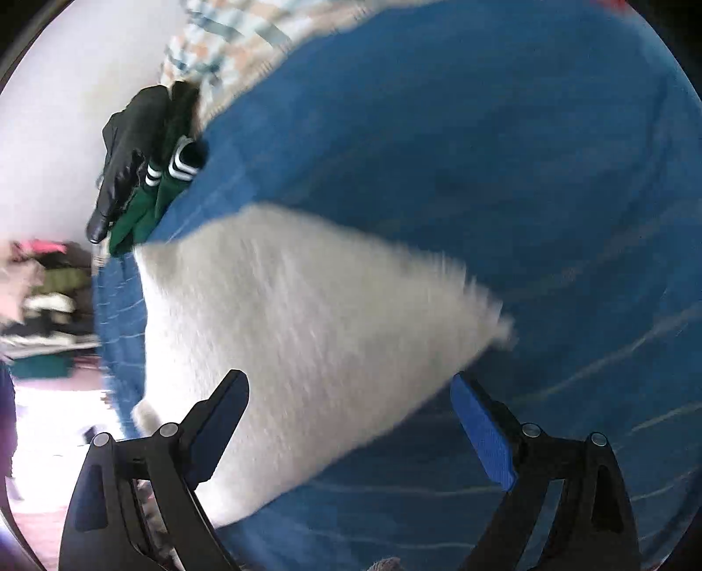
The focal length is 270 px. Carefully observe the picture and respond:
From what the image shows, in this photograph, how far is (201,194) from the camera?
339mm

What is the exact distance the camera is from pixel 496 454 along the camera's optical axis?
75 millimetres

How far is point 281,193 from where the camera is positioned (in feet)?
0.891

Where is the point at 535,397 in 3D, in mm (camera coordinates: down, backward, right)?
(89, -193, 166)

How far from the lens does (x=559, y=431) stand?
0.181 metres

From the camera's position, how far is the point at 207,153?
13.24 inches

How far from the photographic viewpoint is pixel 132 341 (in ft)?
1.573

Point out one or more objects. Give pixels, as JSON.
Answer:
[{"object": "black jacket", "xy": [127, 145]}]

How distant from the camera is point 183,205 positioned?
1.193 ft

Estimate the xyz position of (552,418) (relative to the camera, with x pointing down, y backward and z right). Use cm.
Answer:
(11.2, -18.5, 19.0)

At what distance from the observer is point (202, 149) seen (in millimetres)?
345
